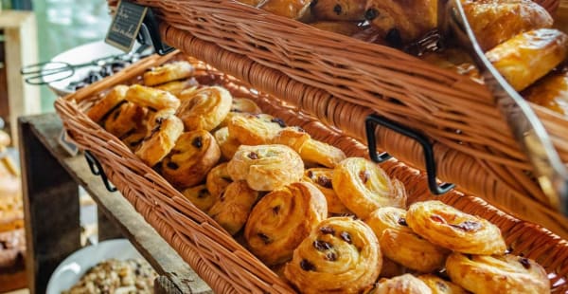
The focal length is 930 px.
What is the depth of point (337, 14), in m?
0.949
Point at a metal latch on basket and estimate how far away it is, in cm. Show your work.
Position in the image: (411, 135)
Opposite edges: (365, 119), (453, 187)
Size in the image = sqrt((453 - 365)^2 + (187 - 119)^2) = 111 px
True size ≈ 9.7 cm
Distance = focal length * true size / size in the image = 930 * 9.7 / 111 = 81.3 cm
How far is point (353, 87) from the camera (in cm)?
85.3
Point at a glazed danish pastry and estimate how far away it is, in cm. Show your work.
Position in the image: (454, 229)
Opposite edges: (407, 211), (505, 247)
Size in the image = sqrt((505 - 407)^2 + (247 - 211)^2) = 104 px
True size ≈ 9.9 cm
Distance = focal length * true size / size in the image = 930 * 9.9 / 104 = 88.5 cm
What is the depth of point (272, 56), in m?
0.961
